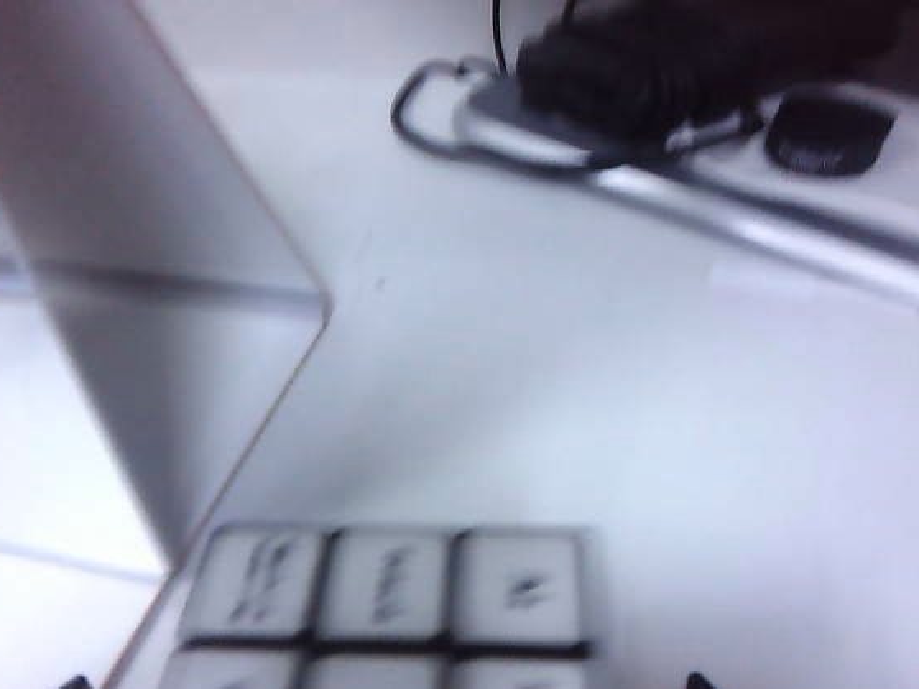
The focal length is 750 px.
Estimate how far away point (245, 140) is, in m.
0.330
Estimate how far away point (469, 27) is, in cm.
38.4
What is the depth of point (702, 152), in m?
0.264
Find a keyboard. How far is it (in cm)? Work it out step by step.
Location: (364, 656)
Endpoints: (171, 656), (597, 656)
Size in the image = 597 - 171 = 426 px
True size: about 5.7 cm
Distance = focal length * true size / size in the image = 750 * 5.7 / 426 = 10.0 cm
